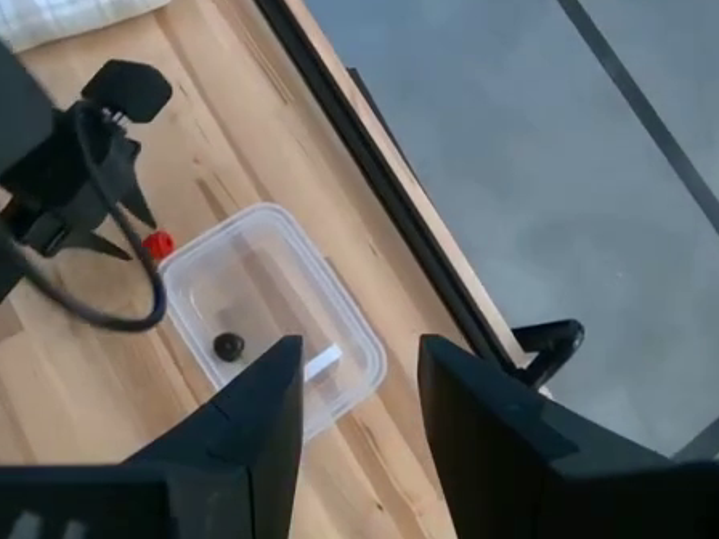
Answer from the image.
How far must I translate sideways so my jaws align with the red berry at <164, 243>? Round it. Left: 14 centimeters.
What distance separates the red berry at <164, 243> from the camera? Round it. Approximately 46 centimeters.
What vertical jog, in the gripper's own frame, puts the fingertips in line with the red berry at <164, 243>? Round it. Down: 8 centimeters.
